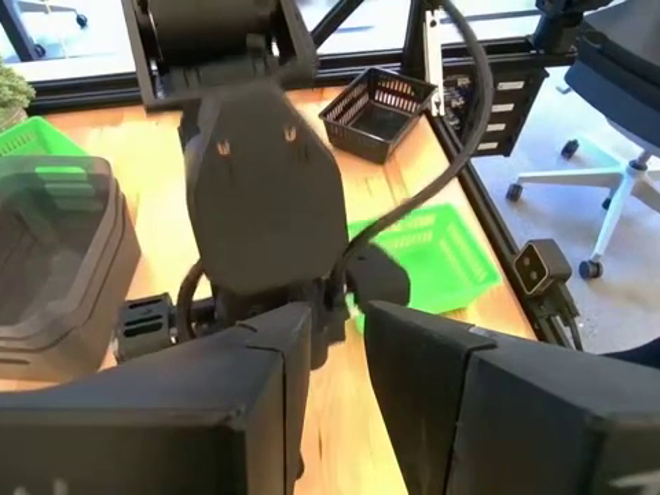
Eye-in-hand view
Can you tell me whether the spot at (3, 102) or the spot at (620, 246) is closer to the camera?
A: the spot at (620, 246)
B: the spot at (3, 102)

B

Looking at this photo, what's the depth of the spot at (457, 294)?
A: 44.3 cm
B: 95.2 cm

A

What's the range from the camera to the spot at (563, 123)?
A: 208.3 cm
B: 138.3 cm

A

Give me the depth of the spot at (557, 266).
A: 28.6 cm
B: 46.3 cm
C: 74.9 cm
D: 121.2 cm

B

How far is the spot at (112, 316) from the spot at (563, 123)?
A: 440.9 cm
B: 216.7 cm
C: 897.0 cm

B

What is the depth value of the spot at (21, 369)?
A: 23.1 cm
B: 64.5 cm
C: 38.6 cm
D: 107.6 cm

C

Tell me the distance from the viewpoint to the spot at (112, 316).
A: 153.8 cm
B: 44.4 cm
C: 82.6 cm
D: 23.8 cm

B

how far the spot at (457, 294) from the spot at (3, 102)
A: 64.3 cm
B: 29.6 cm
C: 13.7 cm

A

